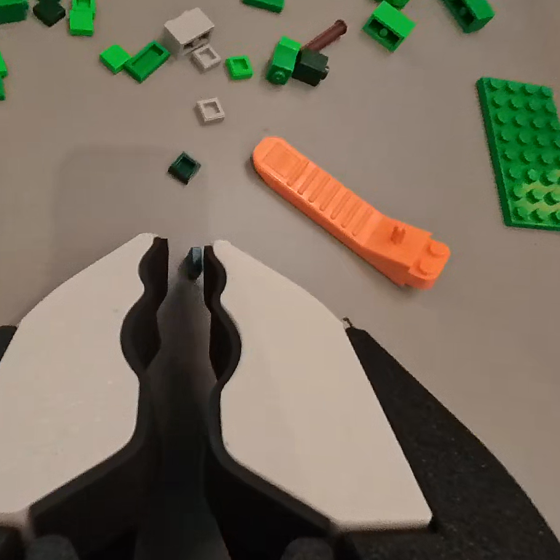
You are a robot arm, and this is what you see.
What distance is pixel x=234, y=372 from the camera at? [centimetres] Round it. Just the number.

8

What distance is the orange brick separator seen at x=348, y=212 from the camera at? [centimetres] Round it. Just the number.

18

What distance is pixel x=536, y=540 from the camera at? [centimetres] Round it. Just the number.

7

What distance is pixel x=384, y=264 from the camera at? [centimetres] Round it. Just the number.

17

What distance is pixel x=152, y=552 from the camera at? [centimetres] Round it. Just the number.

13

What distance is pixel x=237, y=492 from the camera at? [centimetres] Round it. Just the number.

7

